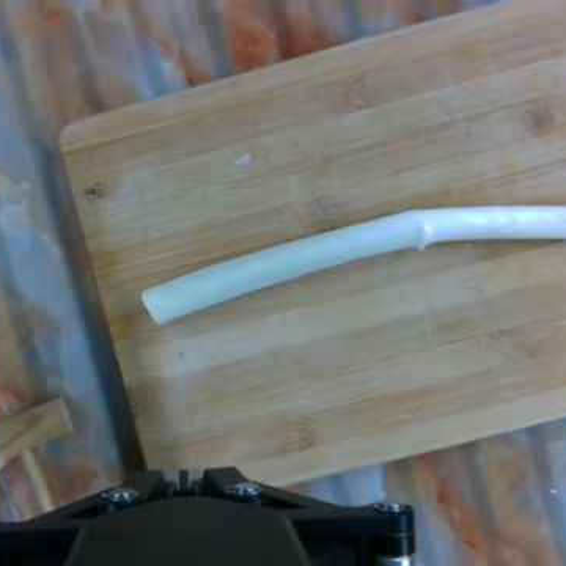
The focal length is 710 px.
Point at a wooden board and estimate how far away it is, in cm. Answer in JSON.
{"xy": [411, 352], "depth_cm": 41.1}
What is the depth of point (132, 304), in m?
0.417
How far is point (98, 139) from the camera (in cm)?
41.3
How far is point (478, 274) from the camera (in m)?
0.407
